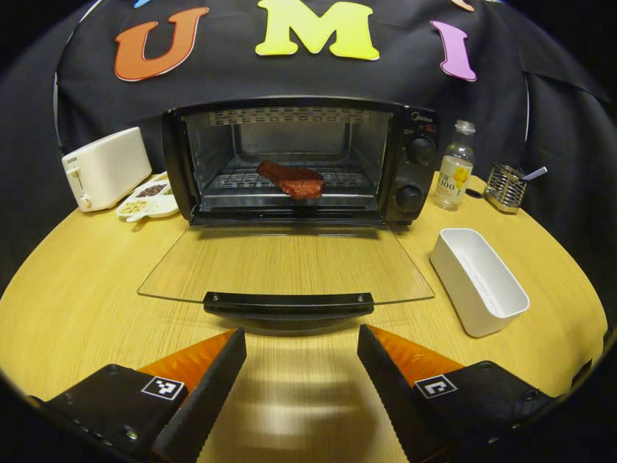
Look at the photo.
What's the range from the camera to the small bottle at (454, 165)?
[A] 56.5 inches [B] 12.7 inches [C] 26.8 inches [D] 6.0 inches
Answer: B
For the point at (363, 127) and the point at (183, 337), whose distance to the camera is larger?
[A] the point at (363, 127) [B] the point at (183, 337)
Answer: A
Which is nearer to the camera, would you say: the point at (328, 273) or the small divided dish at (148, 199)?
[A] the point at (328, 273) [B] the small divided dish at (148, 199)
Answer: A
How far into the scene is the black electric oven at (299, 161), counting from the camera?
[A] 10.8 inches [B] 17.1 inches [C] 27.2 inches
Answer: B
